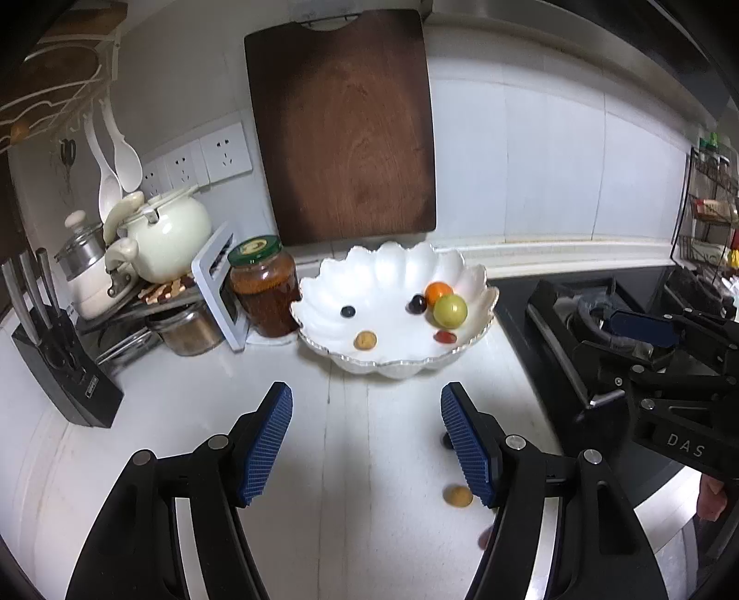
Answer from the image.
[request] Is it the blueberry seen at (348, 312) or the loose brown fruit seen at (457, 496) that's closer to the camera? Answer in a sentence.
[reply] Looking at the blueberry seen at (348, 312) and the loose brown fruit seen at (457, 496), the camera sits closer to the loose brown fruit.
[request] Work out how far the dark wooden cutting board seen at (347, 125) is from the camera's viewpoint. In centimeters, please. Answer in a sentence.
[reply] In camera coordinates, the dark wooden cutting board seen at (347, 125) has a depth of 35.0 centimetres.
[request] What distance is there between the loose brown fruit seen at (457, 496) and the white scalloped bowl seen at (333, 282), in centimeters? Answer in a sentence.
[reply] The loose brown fruit seen at (457, 496) and the white scalloped bowl seen at (333, 282) sit about 35.9 centimetres from each other.
